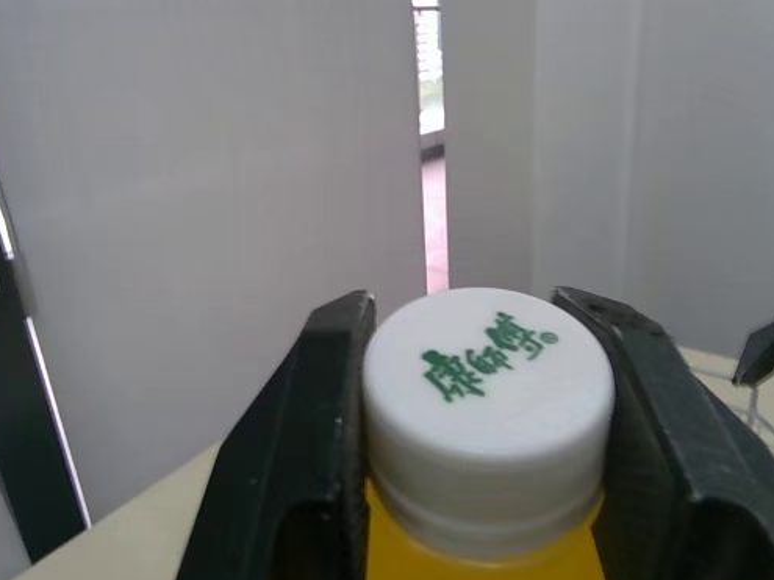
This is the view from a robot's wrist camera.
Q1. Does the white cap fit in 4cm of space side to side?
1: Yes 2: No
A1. 1: Yes

